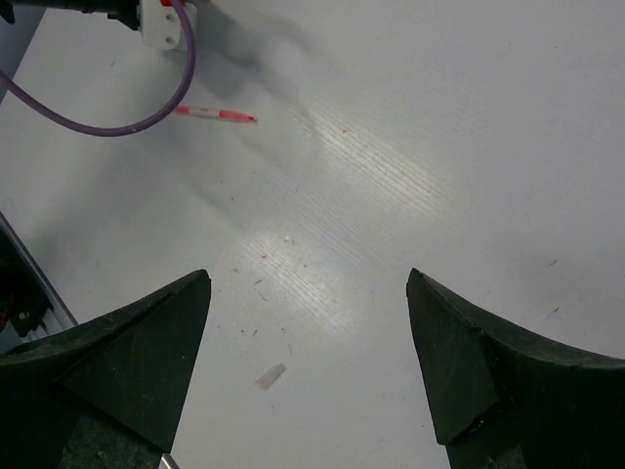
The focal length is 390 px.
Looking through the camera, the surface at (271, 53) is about 42 cm away.
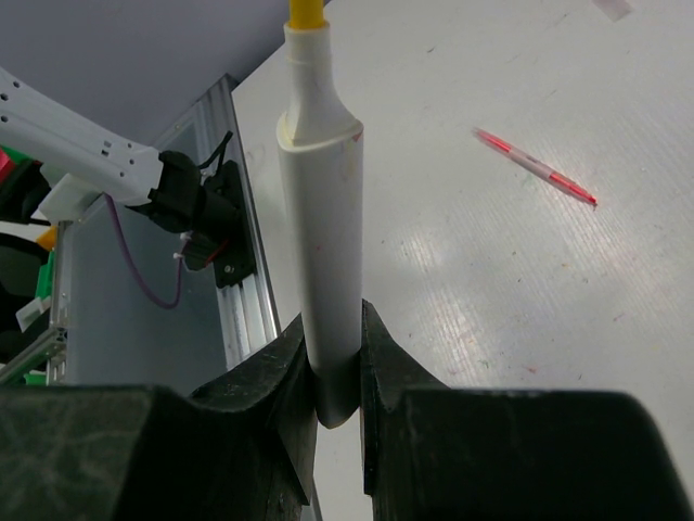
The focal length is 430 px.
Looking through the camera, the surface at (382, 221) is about 48 cm away.
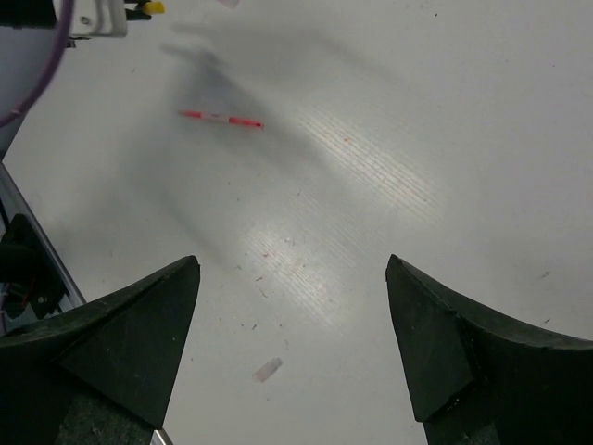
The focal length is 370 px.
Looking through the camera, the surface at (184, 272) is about 13 cm away.
